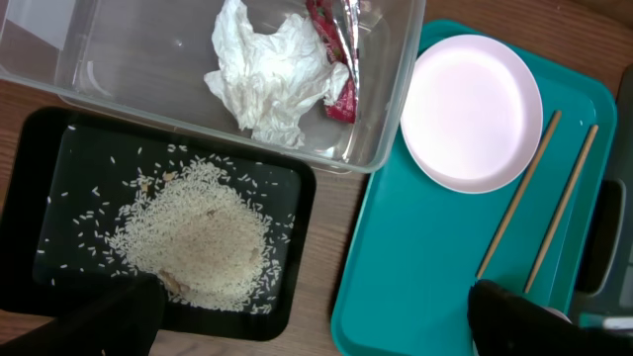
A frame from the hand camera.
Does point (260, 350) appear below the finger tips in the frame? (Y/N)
Y
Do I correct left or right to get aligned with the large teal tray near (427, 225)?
right
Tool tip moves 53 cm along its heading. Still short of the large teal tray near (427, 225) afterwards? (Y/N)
N
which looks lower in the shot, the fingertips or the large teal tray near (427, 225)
the fingertips
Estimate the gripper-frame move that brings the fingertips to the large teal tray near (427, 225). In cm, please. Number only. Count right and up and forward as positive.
13.5, -15.1, 25.6
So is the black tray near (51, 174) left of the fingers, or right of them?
left
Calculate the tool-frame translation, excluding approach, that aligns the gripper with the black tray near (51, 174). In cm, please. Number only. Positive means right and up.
-26.5, -6.4
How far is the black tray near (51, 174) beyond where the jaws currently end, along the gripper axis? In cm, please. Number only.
21.6
